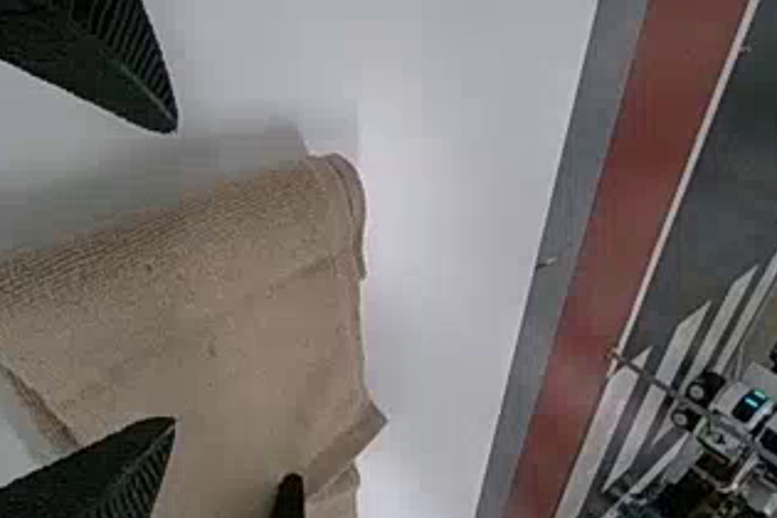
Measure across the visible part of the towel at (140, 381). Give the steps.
True span ≈ 20.5 cm
Opposite edges: (21, 392), (362, 361)
Span in pixels = √((362 − 21)² + (392 − 361)²) = 342 px
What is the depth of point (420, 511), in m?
0.622
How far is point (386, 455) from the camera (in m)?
0.507
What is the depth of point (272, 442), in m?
0.358
